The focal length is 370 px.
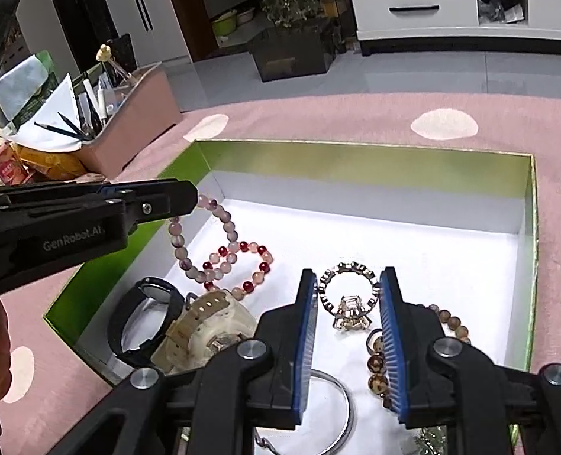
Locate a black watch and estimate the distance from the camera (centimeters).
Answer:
[152,312], 28.9 centimeters

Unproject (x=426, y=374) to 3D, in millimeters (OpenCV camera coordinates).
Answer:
(31, 34, 73)

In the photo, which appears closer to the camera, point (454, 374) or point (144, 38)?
point (454, 374)

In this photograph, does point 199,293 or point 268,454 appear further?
point 199,293

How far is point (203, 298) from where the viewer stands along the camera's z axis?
227mm

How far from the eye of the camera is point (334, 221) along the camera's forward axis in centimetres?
29.6

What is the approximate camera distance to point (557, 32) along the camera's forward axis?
1097 mm

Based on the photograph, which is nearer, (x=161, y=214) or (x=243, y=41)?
(x=161, y=214)

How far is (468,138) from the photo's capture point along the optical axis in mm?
315

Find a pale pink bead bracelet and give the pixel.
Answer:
(214, 229)

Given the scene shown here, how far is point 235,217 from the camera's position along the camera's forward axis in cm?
34.2

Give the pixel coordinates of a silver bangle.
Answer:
(338,424)

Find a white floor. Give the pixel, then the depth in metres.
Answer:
(466, 270), 0.223 metres

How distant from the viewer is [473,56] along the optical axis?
138.8 cm

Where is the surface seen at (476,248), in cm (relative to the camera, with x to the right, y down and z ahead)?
(13.7, 1.7, 23.0)

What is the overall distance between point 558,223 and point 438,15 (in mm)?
1555

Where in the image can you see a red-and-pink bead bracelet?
(250,270)

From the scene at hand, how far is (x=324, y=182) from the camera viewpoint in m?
0.280

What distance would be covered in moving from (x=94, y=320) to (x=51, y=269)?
0.169 metres

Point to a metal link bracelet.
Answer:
[350, 276]

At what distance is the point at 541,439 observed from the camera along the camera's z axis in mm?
51

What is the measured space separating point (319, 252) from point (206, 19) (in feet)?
9.416

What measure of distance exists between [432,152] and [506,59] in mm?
1581
